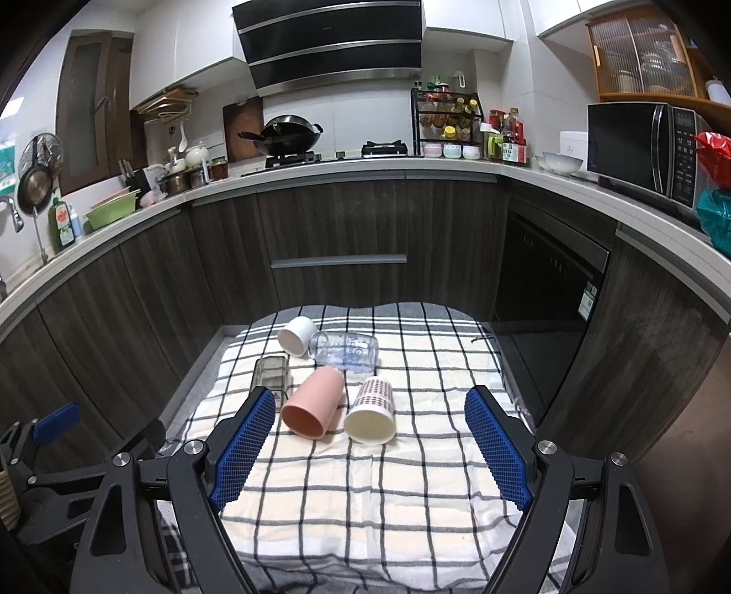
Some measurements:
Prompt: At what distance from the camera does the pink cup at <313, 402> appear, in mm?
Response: 376 mm

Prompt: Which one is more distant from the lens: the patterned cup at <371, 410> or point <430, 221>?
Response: point <430, 221>

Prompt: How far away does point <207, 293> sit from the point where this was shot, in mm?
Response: 1233 mm

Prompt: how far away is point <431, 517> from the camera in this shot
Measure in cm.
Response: 27.7 cm

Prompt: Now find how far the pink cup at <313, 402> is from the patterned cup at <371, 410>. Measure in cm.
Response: 8.4 cm

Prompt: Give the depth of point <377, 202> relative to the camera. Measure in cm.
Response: 99.6 cm

